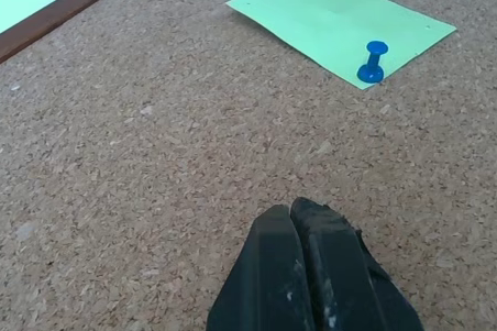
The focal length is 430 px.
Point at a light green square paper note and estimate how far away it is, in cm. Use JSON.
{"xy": [329, 21], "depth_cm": 17.1}
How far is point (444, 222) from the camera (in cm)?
10.4
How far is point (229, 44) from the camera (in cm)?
16.8
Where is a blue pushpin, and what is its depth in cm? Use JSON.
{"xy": [371, 73], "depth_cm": 14.2}
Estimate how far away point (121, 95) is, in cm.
15.2
